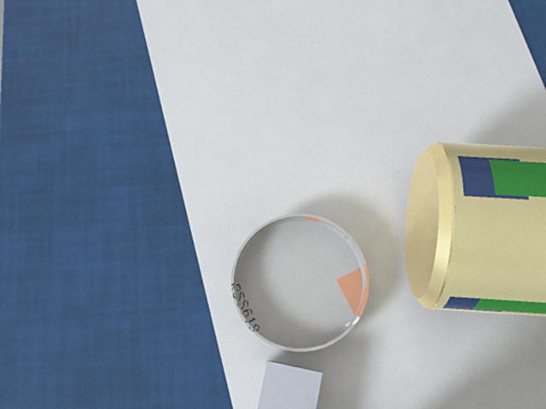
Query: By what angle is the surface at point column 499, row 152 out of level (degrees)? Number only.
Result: 48
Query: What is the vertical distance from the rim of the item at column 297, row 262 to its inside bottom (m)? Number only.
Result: 0.010
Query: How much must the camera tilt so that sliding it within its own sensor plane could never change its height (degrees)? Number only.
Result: 14
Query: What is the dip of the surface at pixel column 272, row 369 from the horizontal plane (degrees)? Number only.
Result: 0
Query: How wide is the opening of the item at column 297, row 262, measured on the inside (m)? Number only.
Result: 0.064
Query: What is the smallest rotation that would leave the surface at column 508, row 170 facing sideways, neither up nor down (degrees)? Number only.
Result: 64
